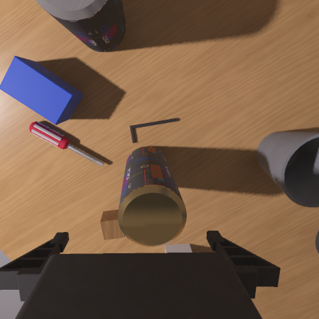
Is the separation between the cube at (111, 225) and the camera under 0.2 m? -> no
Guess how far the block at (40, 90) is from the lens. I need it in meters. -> around 0.223 m
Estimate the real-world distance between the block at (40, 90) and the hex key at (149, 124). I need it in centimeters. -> around 12.5 cm
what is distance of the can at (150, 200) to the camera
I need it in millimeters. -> around 173 mm
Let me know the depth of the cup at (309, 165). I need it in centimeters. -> around 29.7 cm
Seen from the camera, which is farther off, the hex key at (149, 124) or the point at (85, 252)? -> the point at (85, 252)
